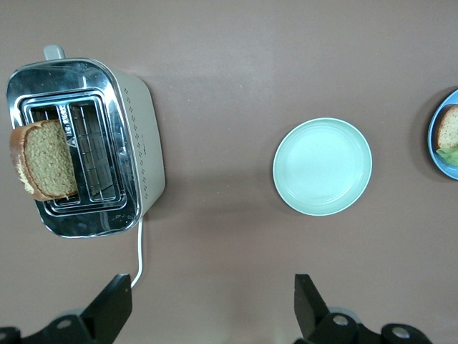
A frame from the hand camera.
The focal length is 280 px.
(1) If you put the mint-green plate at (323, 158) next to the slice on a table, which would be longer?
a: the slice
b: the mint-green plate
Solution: b
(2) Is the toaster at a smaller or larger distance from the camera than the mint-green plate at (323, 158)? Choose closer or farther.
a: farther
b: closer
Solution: b
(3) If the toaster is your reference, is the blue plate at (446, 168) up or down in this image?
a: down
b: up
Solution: a
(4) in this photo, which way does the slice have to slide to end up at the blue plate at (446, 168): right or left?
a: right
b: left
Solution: a
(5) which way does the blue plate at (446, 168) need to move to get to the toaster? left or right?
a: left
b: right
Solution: a
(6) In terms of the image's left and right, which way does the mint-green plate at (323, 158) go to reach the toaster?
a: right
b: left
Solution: b
